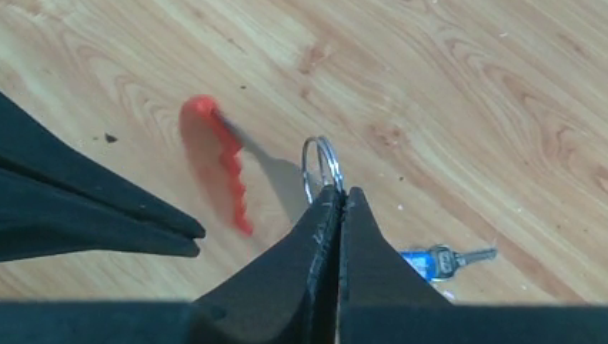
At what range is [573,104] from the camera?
1.549 ft

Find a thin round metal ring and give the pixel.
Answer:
(321, 166)

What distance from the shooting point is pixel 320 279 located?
94mm

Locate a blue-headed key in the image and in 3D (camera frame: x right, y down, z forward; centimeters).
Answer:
(438, 261), at (9.7, 6.3, 43.4)

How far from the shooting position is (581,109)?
0.471 m

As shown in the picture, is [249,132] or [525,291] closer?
[525,291]

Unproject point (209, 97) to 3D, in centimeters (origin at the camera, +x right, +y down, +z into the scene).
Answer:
(-7.2, -5.8, 48.4)

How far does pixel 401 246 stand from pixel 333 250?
13.57 inches

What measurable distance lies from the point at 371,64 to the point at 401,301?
423 millimetres

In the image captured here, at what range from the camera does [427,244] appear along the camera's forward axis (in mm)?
442

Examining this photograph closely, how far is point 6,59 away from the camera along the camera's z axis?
500 mm

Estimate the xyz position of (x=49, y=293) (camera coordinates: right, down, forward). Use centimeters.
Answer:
(-17.1, 8.1, 44.3)

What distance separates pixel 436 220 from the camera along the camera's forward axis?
0.447 m

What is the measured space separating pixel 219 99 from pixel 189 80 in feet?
0.096

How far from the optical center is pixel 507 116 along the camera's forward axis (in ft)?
1.543

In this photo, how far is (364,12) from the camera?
50.5cm

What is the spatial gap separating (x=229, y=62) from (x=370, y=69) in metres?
0.113

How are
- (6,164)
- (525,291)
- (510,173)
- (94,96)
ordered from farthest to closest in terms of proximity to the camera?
(94,96) > (510,173) > (525,291) > (6,164)

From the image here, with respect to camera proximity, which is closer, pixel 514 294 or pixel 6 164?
pixel 6 164
